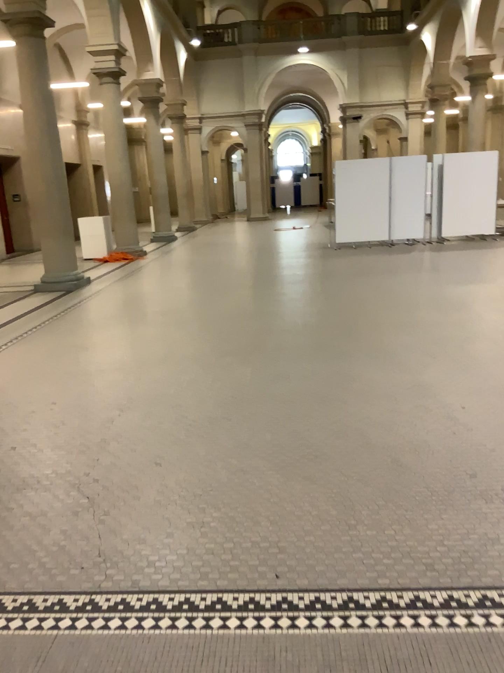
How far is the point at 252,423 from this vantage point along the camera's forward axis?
373cm

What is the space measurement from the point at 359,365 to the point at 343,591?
8.94 ft

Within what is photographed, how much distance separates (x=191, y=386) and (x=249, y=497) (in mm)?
1746

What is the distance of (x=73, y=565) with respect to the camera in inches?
94.0

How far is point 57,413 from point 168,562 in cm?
208

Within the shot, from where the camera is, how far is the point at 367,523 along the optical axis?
2.56m

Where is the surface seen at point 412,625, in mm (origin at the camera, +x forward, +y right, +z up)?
(1977, 569, -1045)

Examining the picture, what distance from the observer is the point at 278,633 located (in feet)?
6.35

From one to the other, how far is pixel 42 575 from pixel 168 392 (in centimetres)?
215

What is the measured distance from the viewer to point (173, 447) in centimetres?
345

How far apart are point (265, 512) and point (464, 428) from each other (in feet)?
4.90

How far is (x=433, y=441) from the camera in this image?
131 inches

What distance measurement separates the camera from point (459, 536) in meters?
2.43

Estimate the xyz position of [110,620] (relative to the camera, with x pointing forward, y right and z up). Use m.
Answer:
(2.07, -0.52, -1.07)

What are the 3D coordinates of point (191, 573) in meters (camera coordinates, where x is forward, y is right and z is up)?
(2.29, -0.24, -1.00)

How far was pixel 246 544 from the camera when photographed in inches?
96.9

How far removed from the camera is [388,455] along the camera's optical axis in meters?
3.19

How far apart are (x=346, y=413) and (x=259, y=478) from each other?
40.0 inches

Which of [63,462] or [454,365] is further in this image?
[454,365]
